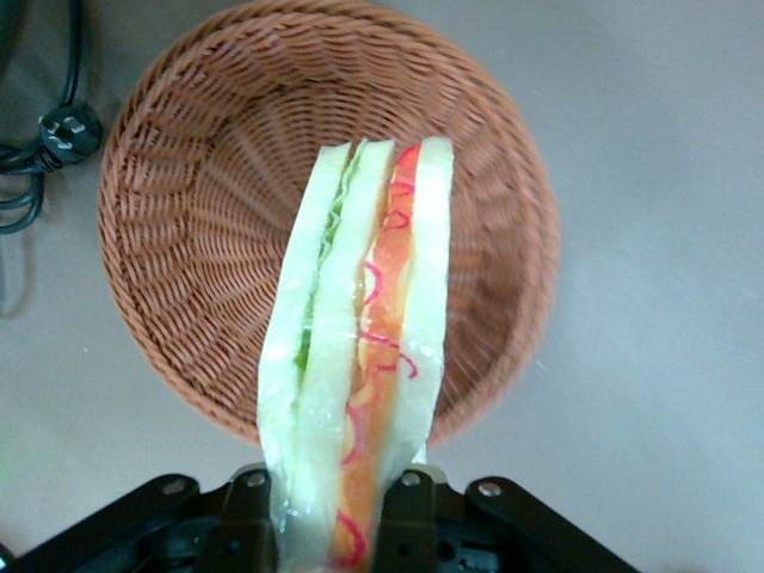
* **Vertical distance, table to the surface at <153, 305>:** 0.044 metres
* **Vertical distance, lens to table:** 0.322 metres
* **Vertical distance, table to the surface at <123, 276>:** 0.052 metres
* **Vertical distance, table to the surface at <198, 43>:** 0.054 metres
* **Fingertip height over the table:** 0.186 metres
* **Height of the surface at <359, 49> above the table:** 0.039 metres
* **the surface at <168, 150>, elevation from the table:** 0.031 metres
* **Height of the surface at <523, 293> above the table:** 0.054 metres
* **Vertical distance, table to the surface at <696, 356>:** 0.000 metres
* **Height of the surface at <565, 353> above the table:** 0.000 metres
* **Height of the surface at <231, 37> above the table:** 0.051 metres
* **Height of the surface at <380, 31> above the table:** 0.053 metres
